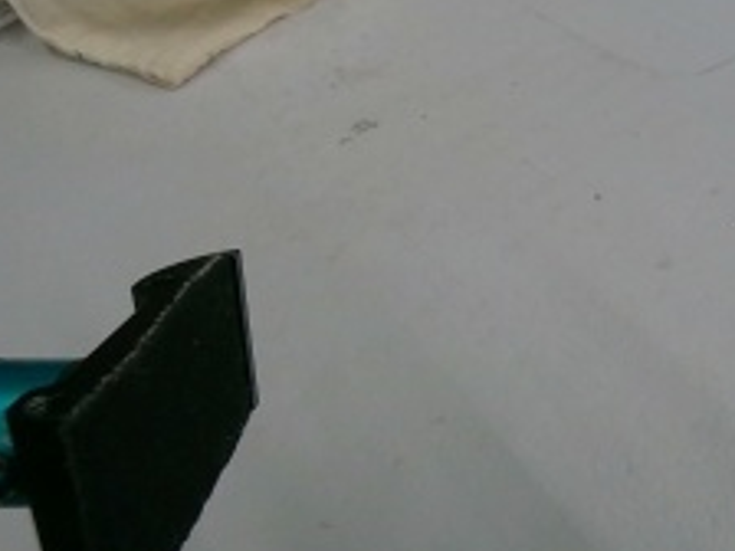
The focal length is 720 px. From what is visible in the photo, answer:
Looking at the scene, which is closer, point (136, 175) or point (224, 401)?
point (224, 401)

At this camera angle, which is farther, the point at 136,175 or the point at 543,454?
the point at 136,175

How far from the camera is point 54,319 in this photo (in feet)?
0.667

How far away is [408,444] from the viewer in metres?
0.167

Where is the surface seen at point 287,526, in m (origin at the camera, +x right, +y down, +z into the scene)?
(-0.016, 0.054, 0.158)

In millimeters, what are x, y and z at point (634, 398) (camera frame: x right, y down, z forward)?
(65, 30, 167)

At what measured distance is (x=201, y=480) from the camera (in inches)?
3.56

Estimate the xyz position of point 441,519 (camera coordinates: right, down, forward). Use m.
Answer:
(0.016, 0.053, 0.154)

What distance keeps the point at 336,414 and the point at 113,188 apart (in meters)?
0.112

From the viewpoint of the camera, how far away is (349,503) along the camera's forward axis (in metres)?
0.159

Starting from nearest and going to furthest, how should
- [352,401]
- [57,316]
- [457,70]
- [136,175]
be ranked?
[352,401] < [57,316] < [136,175] < [457,70]

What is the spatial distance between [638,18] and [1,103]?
246mm

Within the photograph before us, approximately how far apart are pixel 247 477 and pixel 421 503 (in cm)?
4.0

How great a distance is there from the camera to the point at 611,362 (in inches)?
6.88

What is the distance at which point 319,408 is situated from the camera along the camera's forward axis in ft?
0.576

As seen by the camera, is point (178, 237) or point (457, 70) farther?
point (457, 70)

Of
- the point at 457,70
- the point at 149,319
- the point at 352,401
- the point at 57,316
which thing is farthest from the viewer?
the point at 457,70

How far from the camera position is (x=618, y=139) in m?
0.232

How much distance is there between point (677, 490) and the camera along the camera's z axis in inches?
5.95

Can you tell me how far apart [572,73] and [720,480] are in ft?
0.533

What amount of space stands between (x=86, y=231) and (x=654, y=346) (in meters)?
0.166

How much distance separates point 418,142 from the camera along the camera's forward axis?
239 mm

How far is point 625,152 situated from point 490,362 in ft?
0.316
